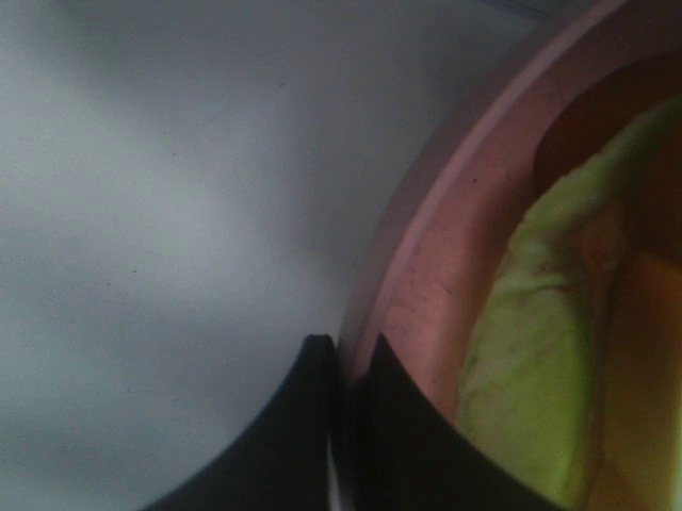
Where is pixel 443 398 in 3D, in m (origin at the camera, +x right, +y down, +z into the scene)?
(0.025, 0.039, 0.127)

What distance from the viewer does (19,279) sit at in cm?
18.6

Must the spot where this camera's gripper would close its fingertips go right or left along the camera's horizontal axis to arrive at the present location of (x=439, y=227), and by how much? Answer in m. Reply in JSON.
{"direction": "right", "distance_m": 0.021}

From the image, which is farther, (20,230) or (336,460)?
(20,230)

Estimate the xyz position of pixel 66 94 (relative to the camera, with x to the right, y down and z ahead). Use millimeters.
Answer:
(-91, -47, 179)

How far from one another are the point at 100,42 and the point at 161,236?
70 millimetres

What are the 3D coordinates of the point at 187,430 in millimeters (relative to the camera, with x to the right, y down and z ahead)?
(-64, 82, 224)

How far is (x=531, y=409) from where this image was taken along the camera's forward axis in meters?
0.121

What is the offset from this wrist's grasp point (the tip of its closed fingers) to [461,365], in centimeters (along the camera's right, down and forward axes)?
(2.8, -0.1, 0.4)

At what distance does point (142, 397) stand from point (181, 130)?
0.106 m

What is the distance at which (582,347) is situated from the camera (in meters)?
0.118

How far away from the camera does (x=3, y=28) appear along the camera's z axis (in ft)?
0.553

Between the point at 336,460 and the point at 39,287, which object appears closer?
the point at 336,460

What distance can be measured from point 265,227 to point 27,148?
8.6 cm

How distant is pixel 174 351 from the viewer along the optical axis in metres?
0.213

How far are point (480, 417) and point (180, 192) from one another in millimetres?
133

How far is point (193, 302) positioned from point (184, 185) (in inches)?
1.84

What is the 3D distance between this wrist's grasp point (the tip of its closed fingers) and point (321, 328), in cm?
11.6

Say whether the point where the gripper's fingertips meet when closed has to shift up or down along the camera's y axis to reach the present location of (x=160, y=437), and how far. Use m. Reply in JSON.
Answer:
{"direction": "down", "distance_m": 0.052}

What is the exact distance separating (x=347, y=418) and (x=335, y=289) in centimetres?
13.2

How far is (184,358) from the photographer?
215 millimetres

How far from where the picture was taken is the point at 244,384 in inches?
9.00

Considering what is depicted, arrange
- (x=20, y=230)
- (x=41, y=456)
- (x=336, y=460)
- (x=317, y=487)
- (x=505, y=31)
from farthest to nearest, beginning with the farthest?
(x=505, y=31), (x=41, y=456), (x=20, y=230), (x=336, y=460), (x=317, y=487)

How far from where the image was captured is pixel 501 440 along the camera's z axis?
0.124m

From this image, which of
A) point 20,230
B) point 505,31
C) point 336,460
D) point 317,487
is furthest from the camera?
point 505,31

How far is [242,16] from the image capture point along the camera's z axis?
193 millimetres

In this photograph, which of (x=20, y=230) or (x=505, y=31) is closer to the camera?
(x=20, y=230)
